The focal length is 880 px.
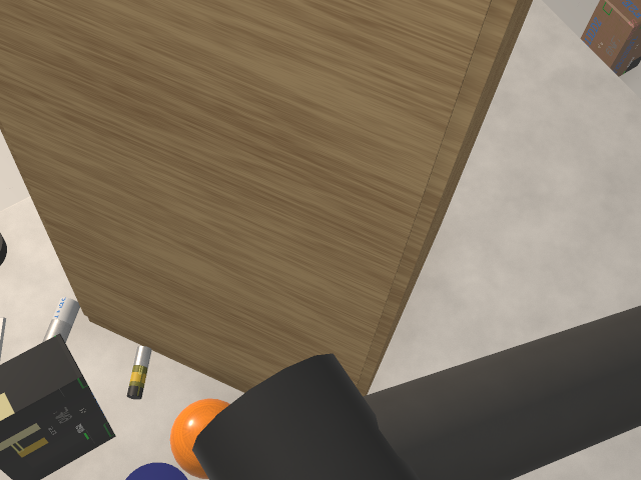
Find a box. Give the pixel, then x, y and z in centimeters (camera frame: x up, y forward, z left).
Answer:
(31, 412), at (-13.1, 66.4, 21.9)

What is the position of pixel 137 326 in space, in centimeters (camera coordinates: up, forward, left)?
(-8.1, 81.9, 17.0)

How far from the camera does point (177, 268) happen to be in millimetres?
650

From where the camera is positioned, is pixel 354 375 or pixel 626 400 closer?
pixel 626 400

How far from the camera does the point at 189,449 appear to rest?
0.765 metres

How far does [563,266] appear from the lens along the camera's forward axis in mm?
940

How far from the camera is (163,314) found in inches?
29.75

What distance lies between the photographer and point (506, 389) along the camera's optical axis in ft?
1.450

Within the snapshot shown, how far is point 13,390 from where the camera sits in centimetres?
65.6

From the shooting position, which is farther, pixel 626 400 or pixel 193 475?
pixel 193 475

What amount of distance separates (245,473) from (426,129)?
170 mm

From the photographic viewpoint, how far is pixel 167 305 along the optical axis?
73.1 cm

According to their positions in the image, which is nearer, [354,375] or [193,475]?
[354,375]

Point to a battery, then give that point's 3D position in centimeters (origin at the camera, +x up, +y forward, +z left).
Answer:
[139, 372], at (-12.7, 84.0, 17.3)

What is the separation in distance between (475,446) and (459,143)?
5.74 inches

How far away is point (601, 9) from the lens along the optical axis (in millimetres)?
2080

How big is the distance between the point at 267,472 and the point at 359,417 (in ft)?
0.159

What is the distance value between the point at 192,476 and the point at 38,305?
9.22 inches

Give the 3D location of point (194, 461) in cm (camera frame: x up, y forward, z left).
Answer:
(-19.3, 76.6, 10.9)
